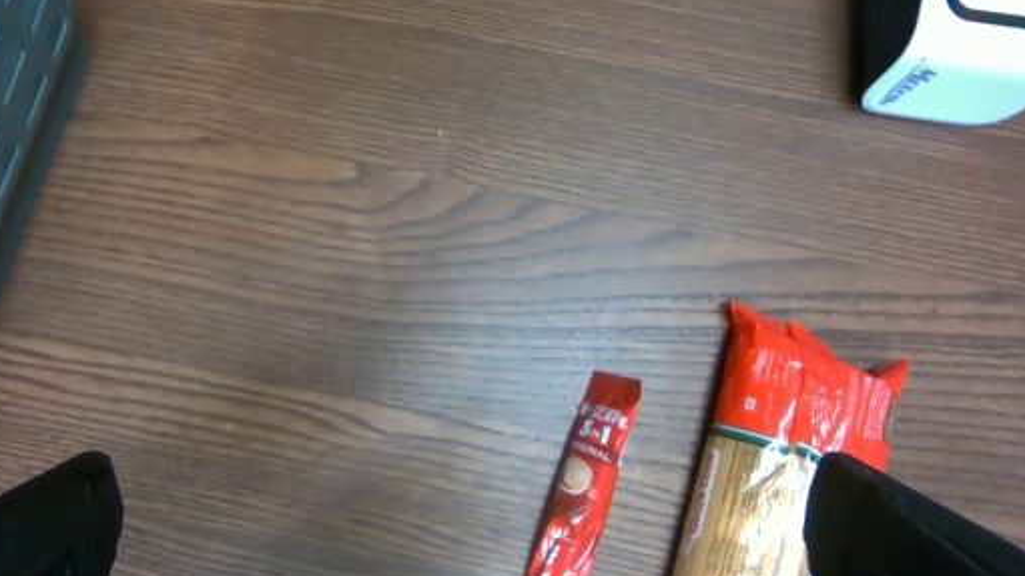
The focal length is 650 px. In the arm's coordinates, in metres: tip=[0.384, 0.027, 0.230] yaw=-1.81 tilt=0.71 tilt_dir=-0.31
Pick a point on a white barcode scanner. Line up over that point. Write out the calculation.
White barcode scanner: at (975, 17)
Spot straight below the gripper: (420, 443)
Gap right in the image ≈ 0.270 m
Gap up in the image ≈ 0.210 m
Image right, in the arm's axes = (cos(yaw), sin(yaw)) = (cos(-1.81), sin(-1.81)) = (-0.237, -0.972)
Image up, in the arm's axes = (-sin(yaw), cos(yaw)) = (0.972, -0.237)
Move = gap right * image right + gap up * image up = 0.270 * (-0.237, -0.972) + 0.210 * (0.972, -0.237) = (0.140, -0.312) m
New position = tip + move = (0.384, 0.027) + (0.140, -0.312) = (0.524, -0.285) m
Distance to move = sqrt(0.140^2 + (-0.312)^2) = 0.342 m
Lined up before the move (within 0.02 m)? 0.342 >= 0.02, so no
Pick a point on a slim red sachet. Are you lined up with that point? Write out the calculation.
Slim red sachet: at (560, 568)
Spot straight below the gripper: (420, 443)
Gap right in the image ≈ 0.067 m
Gap up in the image ≈ -0.056 m
Image right, in the arm's axes = (cos(yaw), sin(yaw)) = (cos(-1.81), sin(-1.81)) = (-0.237, -0.972)
Image up, in the arm's axes = (-sin(yaw), cos(yaw)) = (0.972, -0.237)
Move = gap right * image right + gap up * image up = 0.067 * (-0.237, -0.972) + (-0.056) * (0.972, -0.237) = (-0.070, -0.052) m
New position = tip + move = (0.384, 0.027) + (-0.070, -0.052) = (0.314, -0.025) m
Distance to move = sqrt((-0.070)^2 + (-0.052)^2) = 0.087 m
Lined up (within 0.02 m)? 0.087 >= 0.02, so no
